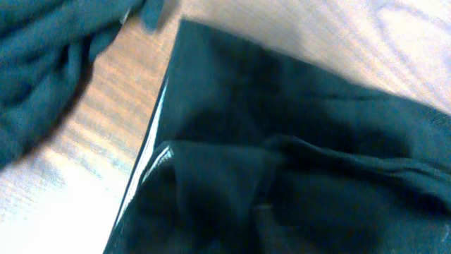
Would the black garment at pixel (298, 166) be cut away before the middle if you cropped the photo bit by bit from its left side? no
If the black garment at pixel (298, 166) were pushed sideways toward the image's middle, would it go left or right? left
